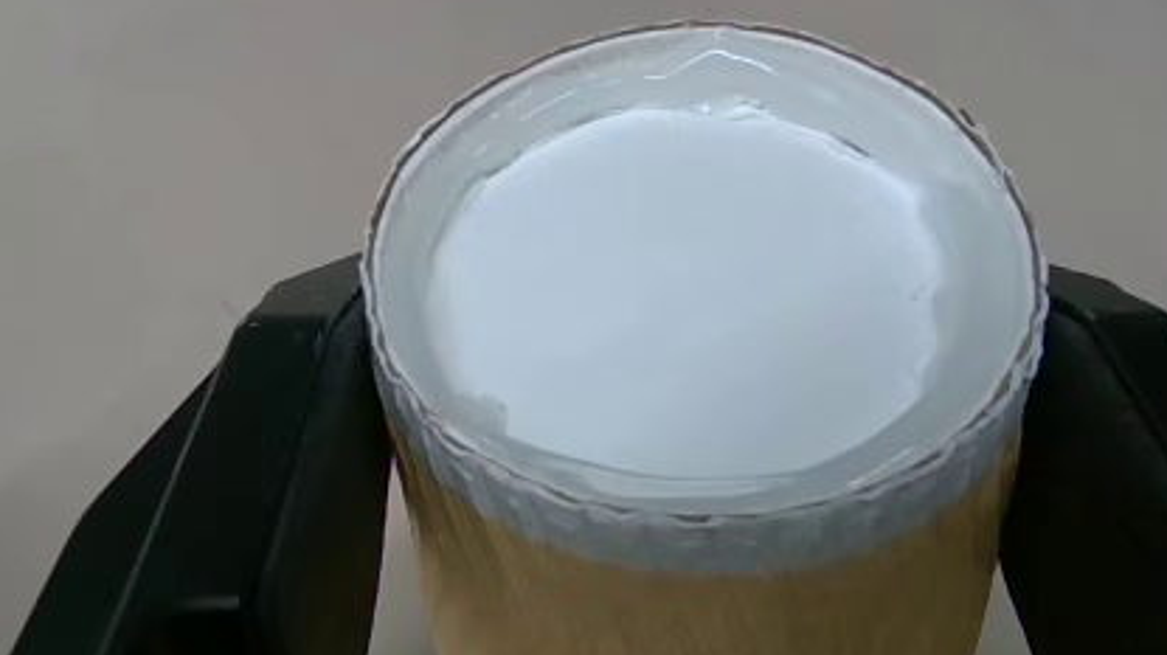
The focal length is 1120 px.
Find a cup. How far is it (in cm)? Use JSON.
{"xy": [704, 282], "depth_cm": 8.7}
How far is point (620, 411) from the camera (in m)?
0.08
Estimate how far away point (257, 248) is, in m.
0.20
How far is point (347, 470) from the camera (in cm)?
7.9
